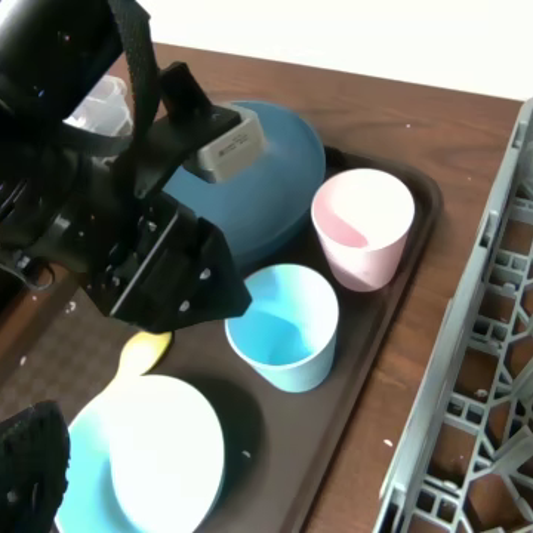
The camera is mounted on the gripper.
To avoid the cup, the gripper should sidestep left.
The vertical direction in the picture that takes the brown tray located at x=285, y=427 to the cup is up.
